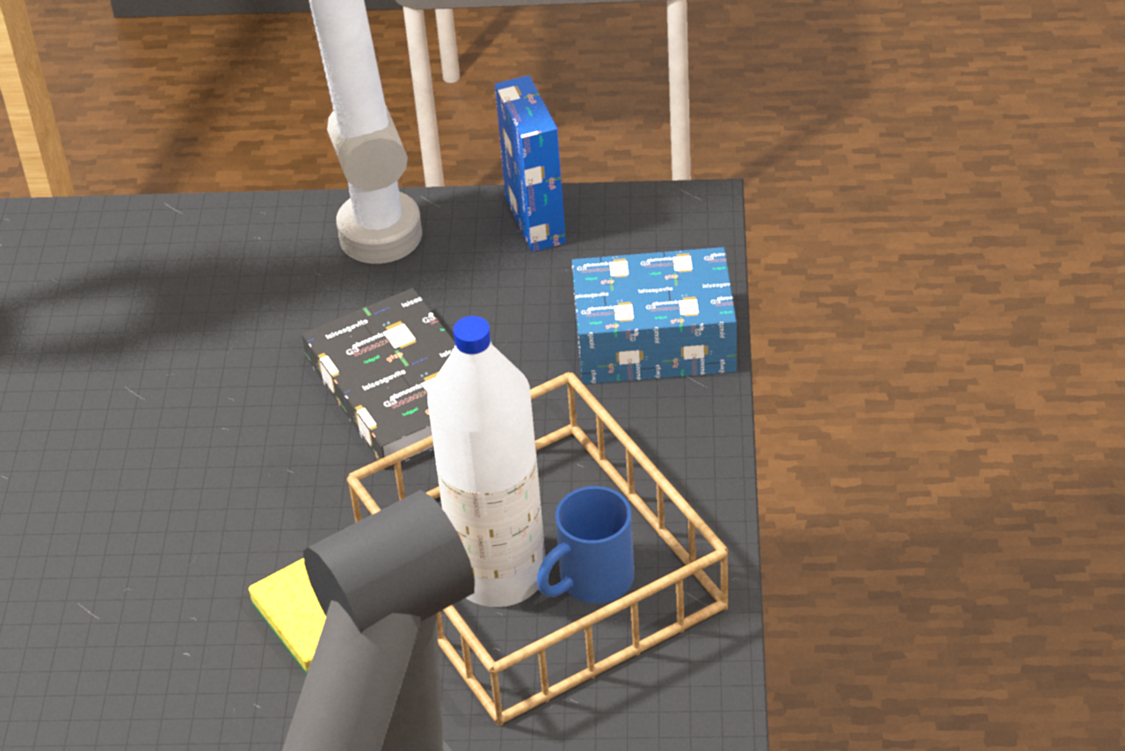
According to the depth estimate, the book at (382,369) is 2.36 metres from the camera.
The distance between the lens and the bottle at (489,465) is 2.04 metres.
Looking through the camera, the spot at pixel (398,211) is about 2.51 metres away.
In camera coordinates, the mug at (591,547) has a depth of 2.12 metres.
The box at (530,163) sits 2.43 metres from the camera.
